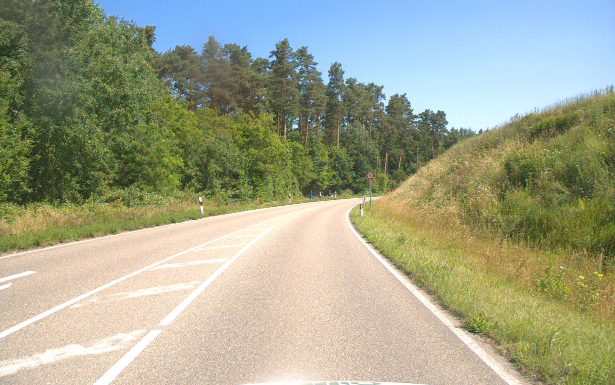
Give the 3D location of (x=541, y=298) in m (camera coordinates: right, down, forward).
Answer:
(3.37, 1.52, 7.60)

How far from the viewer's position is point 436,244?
1464cm

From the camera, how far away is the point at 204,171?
47136 millimetres

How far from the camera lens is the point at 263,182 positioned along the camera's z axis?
189 feet

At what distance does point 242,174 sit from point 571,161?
36383 mm

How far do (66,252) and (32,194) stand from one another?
1552 cm

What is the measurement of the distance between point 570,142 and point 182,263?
17515mm

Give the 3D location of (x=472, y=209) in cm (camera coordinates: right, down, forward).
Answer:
(706, 85, 2280)

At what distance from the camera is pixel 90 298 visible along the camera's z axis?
23.8ft

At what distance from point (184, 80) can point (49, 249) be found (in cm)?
6731

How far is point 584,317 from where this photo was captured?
6393 mm

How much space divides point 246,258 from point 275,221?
13.5m

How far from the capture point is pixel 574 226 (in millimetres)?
15816

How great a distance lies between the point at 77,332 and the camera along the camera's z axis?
5576 millimetres

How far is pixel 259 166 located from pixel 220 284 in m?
46.1

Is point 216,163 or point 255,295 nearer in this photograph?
point 255,295

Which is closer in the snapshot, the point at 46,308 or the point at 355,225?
the point at 46,308

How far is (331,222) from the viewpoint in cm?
2488

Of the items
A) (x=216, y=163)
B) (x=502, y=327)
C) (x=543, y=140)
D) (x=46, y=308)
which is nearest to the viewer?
(x=502, y=327)

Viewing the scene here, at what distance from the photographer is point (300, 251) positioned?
13.2 metres

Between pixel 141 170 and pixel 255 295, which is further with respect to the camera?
pixel 141 170

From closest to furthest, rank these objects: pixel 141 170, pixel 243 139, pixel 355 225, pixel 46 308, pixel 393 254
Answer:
pixel 46 308 → pixel 393 254 → pixel 355 225 → pixel 141 170 → pixel 243 139

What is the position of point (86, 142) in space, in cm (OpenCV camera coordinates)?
(-1115, -220, 2548)
